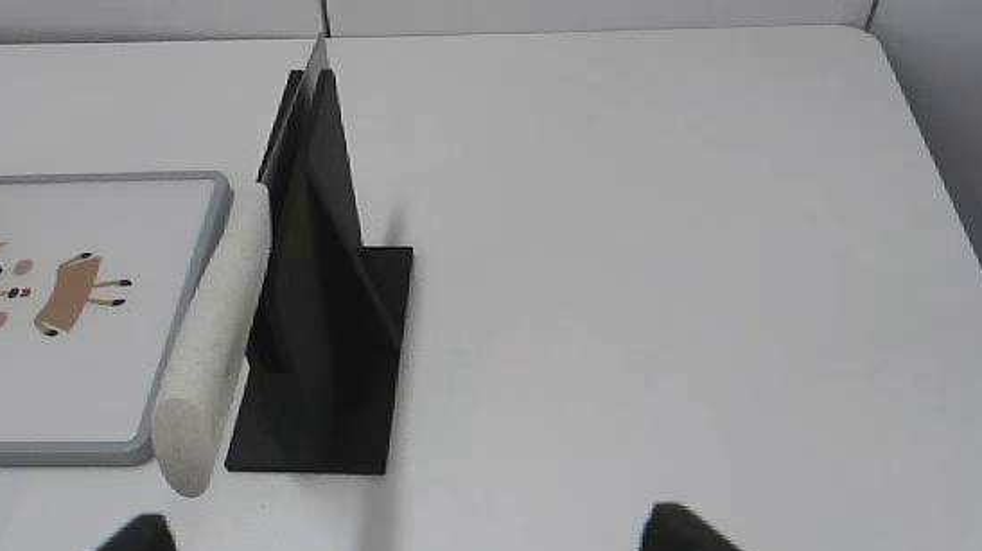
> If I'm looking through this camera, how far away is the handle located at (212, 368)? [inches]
10.8 in
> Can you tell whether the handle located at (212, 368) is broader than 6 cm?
no
